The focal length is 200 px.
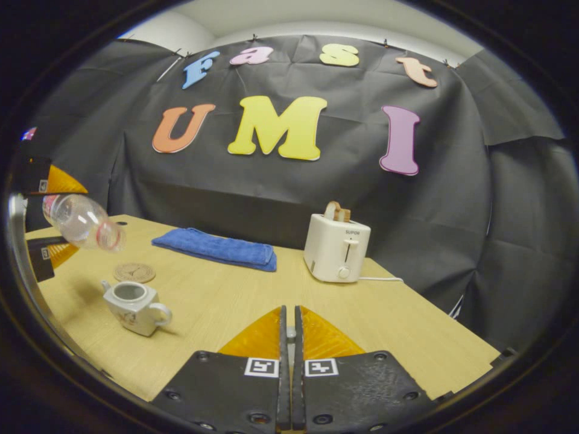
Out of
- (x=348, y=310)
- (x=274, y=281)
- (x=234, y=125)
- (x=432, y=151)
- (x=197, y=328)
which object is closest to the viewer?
(x=197, y=328)

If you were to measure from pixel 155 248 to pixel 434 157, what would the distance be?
3.140 ft

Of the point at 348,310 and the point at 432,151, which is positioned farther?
the point at 432,151

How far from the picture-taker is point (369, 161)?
0.607 metres

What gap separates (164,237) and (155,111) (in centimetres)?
75.8

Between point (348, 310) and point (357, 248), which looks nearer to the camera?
point (348, 310)

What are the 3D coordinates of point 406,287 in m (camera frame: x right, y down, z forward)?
(0.336, 0.217, 0.464)

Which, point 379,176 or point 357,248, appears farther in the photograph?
point 379,176

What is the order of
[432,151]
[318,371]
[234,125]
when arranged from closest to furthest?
[318,371]
[432,151]
[234,125]

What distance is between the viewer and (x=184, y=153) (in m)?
0.705

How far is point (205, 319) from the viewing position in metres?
0.231

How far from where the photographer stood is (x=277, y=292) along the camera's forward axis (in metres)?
0.365

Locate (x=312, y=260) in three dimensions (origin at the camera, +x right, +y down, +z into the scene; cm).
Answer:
(6.0, 12.6, 50.6)

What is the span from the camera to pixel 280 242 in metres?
0.711

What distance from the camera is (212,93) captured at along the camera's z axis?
0.692m

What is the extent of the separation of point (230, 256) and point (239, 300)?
0.193 m

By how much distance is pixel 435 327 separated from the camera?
247 millimetres

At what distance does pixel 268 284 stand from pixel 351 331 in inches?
8.34

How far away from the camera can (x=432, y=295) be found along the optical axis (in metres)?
0.587

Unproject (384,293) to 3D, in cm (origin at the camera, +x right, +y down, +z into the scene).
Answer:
(23.7, 20.7, 41.7)

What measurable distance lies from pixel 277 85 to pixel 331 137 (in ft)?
1.174

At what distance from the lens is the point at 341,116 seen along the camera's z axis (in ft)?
2.002

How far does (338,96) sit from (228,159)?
497 mm
